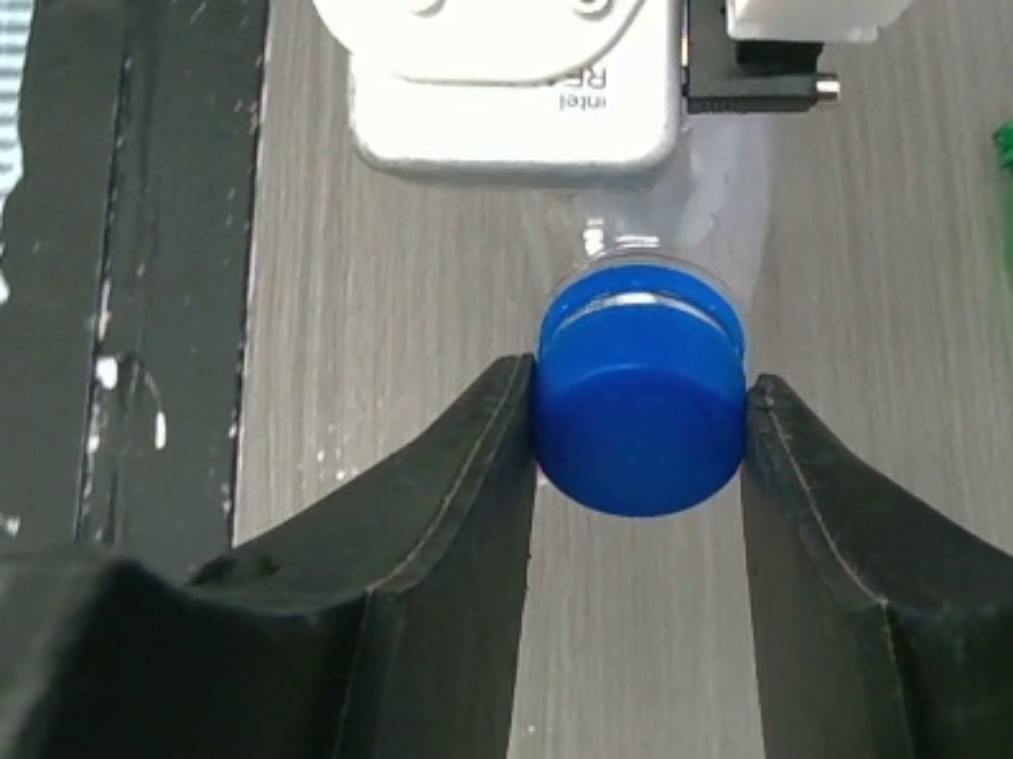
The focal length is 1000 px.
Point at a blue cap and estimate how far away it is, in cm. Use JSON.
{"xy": [640, 357], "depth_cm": 13.0}
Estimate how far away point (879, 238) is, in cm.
46.4
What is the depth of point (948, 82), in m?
0.483
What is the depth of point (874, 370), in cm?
45.2
